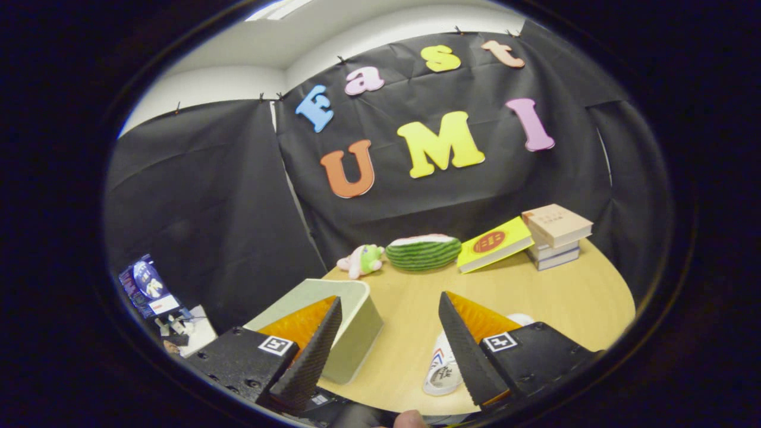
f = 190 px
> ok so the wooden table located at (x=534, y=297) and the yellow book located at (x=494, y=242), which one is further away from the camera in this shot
the yellow book
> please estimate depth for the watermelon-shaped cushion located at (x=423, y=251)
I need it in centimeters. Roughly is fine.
approximately 66 cm
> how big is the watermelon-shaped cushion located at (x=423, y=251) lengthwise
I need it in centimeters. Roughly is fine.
approximately 29 cm
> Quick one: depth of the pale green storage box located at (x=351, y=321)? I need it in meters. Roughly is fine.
approximately 0.33 m
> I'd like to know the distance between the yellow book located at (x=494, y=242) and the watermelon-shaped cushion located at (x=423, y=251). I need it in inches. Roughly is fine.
approximately 10 in
